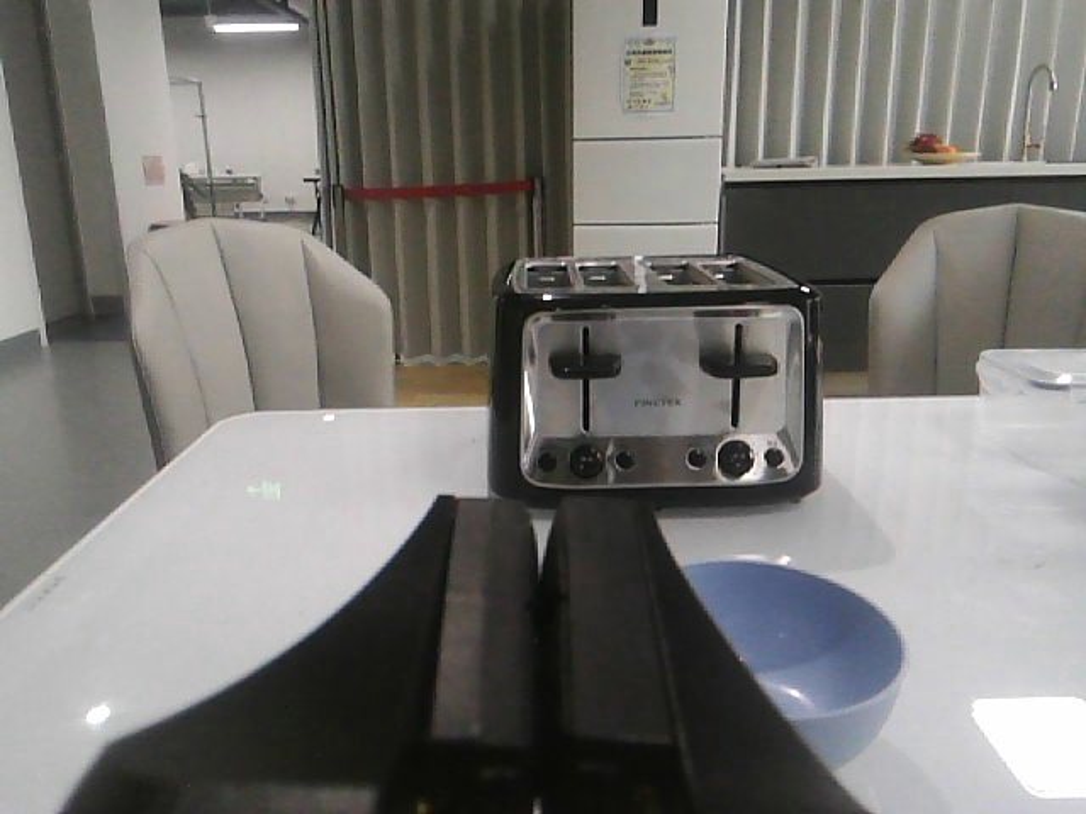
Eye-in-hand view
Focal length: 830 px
1. Is the toaster at x=657, y=380 more than 50 cm in width?
No
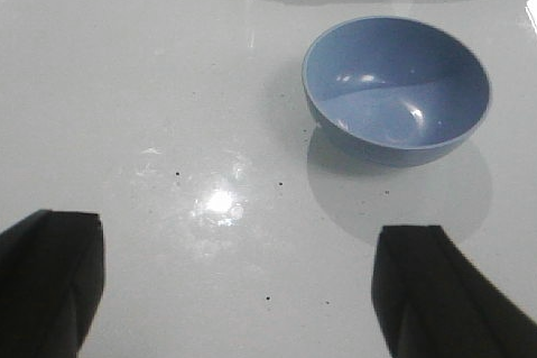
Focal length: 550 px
2. Is the blue bowl at x=399, y=93 more than 20 cm in width?
No
